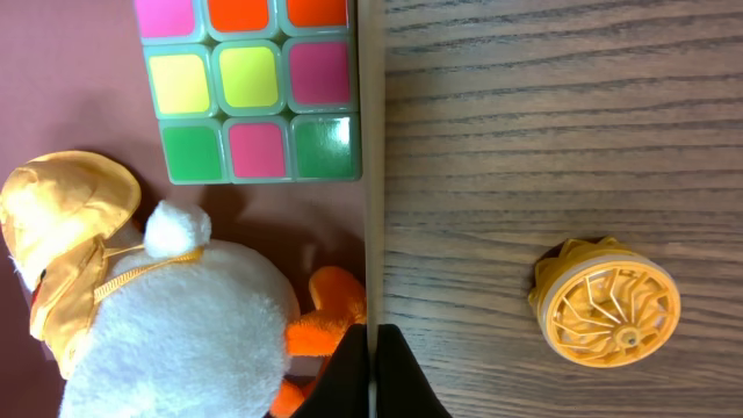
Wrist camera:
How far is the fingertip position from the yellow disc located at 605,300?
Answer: 10.4 cm
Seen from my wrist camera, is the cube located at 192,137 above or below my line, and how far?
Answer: up: 4.3 cm
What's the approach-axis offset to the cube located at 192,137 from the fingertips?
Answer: 4.0 cm
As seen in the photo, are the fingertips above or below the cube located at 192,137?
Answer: below
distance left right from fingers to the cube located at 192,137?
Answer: left: 5.3 cm
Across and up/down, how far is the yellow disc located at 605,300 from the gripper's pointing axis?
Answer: right: 9.1 cm; down: 2.1 cm
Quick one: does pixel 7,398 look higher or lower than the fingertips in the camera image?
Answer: lower
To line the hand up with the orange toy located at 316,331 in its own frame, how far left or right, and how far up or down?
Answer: left: 2.0 cm; down: 3.3 cm
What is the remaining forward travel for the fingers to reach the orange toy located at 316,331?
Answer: 4.1 cm
